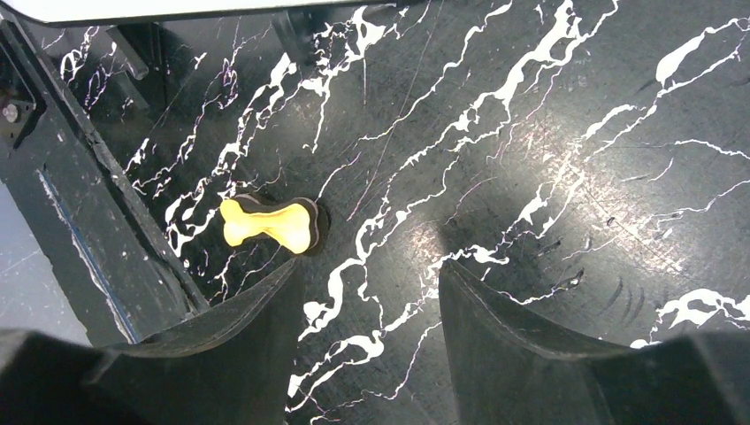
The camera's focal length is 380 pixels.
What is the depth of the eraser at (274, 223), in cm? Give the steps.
Real size ≈ 7.6 cm
Opposite edges: (224, 221), (328, 227)
Size in pixels = √((328 - 224)² + (227 - 221)²) = 104 px
Distance = focal length · real size / size in pixels = 380 · 7.6 / 104 = 27.8 cm
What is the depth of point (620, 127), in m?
0.202
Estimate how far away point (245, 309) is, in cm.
9.3
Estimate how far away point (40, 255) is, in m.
0.405
